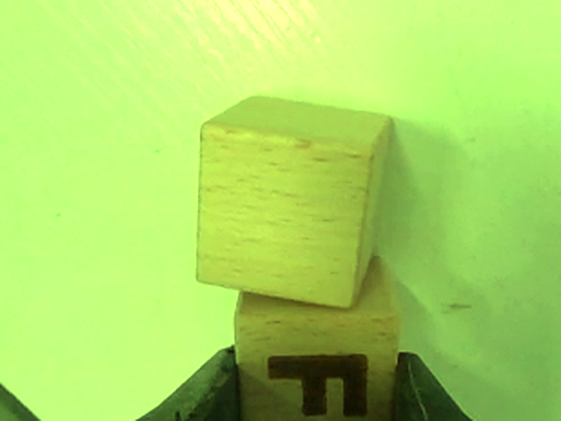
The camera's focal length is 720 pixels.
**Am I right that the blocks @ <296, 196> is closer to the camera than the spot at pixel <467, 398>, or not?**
yes

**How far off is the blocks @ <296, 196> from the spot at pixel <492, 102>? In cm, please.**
4.6 cm

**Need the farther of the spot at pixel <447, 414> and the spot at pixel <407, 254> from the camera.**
the spot at pixel <407, 254>

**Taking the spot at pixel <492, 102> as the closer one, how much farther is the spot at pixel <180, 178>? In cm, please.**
2.2 cm

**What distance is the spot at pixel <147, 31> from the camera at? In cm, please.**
15.1 cm

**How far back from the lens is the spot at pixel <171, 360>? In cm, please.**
17.6 cm

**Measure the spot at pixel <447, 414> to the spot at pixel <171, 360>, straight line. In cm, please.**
9.0 cm

